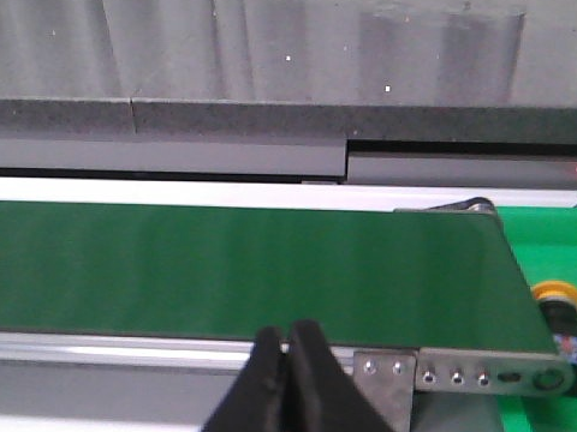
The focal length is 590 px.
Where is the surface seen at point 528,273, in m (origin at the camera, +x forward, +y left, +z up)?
(0.492, -0.197, -0.047)

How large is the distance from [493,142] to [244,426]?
0.588 m

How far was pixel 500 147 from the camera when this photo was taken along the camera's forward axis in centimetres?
61.8

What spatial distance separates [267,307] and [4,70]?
510 mm

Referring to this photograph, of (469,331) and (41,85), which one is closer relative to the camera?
(469,331)

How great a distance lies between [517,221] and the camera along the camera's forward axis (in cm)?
52.1

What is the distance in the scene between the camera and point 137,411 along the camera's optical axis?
0.374m

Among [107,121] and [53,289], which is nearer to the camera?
[53,289]

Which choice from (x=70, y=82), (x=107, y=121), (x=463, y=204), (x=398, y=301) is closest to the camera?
(x=398, y=301)

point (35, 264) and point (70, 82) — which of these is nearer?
point (35, 264)

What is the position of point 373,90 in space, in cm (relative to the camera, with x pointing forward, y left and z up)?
(61.8, -8.8, 13.1)

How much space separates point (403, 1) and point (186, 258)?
2.693 ft

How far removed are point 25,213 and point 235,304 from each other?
0.657ft

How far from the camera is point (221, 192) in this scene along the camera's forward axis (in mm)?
626

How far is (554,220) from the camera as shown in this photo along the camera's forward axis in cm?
51.8

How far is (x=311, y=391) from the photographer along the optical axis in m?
0.087

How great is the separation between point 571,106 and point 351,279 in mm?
333

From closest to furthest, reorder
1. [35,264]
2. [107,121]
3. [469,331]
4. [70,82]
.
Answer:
[469,331] → [35,264] → [107,121] → [70,82]

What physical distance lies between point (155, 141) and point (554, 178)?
422 mm

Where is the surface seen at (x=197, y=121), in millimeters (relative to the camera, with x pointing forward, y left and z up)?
(602, 93, 96)

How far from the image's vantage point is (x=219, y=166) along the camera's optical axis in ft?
2.111

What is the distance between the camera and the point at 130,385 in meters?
0.393

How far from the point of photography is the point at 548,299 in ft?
1.356
